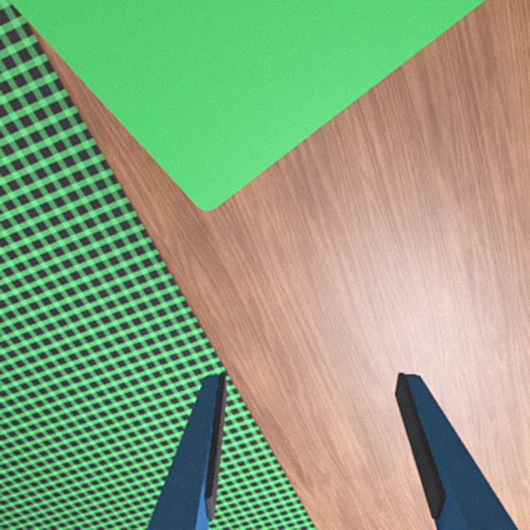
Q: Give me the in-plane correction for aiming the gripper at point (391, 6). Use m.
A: right 0.064; up 0.067
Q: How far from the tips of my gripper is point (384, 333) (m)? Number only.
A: 0.313
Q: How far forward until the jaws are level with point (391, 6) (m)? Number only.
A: 0.249
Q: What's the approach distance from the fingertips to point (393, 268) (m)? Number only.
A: 0.243
